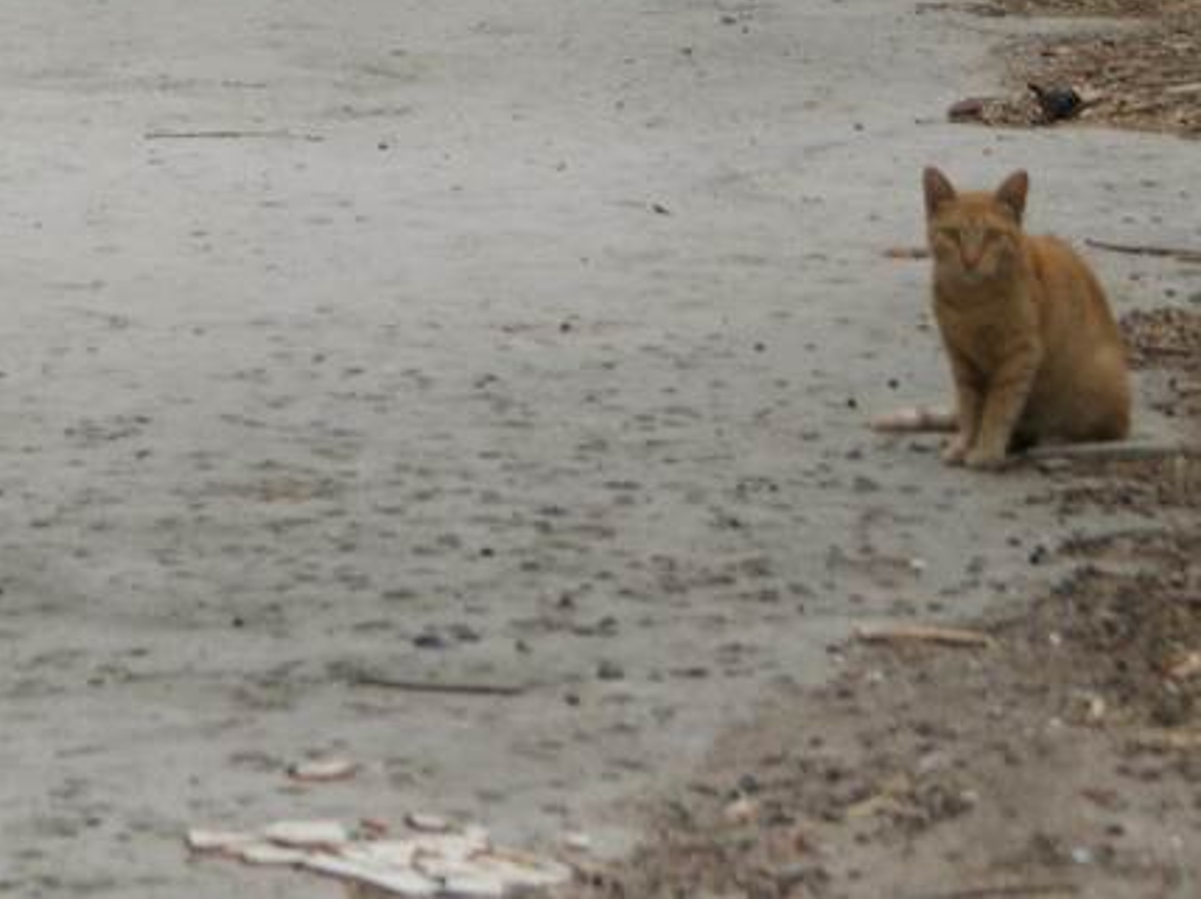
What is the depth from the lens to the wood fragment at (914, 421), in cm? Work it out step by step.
Opposite edges: (870, 422), (959, 420)
Actual span parallel to the image plane ≈ 17.4 cm
Span in pixels = sqrt((959 - 870)^2 + (422 - 420)^2) = 89 px
Focal length ≈ 8100 px
Distance = focal length * actual span / span in pixels = 8100 * 17.4 / 89 = 1583.6 cm
